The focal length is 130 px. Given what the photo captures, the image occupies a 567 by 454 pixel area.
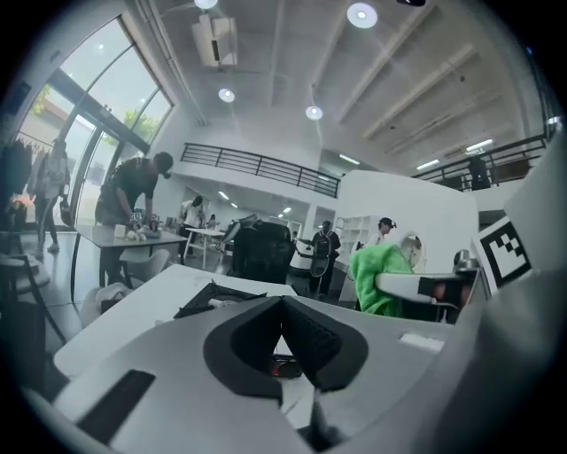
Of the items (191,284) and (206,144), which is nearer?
(191,284)

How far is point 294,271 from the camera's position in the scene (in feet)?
11.963

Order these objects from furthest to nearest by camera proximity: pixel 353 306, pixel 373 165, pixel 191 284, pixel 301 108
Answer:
pixel 373 165 → pixel 301 108 → pixel 353 306 → pixel 191 284

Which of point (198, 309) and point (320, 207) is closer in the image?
point (198, 309)

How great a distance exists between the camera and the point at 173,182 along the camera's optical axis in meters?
4.116

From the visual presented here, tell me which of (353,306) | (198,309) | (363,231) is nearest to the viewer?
(198,309)

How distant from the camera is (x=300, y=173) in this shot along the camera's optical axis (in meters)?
4.670

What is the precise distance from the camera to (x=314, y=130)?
15.583 feet

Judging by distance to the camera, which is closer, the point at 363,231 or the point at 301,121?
the point at 363,231

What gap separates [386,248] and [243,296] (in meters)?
0.403

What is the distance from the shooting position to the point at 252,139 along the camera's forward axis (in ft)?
14.730

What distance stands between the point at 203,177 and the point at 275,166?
2607mm

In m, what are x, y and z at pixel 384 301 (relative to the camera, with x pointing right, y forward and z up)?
(0.131, 0.134, -0.093)

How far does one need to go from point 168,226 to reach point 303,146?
20.431 feet

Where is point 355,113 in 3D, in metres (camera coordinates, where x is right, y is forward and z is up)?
(2.920, 3.956, 4.659)

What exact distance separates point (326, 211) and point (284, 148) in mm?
2885

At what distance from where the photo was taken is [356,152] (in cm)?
489.3

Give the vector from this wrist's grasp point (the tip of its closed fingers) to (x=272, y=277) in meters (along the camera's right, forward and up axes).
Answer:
(-0.110, 1.179, -0.433)

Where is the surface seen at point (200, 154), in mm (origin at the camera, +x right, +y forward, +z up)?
(-3101, 4222, 2826)

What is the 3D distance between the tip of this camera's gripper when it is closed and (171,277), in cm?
65.4

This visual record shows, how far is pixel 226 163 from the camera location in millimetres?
4349

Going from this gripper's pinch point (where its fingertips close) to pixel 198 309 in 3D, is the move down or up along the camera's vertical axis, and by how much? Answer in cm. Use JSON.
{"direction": "down", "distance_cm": 12.7}

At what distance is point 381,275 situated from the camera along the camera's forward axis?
0.499 feet

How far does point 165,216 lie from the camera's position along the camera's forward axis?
161.69 inches

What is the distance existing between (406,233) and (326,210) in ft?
10.152

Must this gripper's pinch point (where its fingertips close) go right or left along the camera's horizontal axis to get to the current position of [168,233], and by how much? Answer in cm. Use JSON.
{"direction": "left", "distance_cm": 152.2}

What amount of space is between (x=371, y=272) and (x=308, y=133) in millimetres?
6137
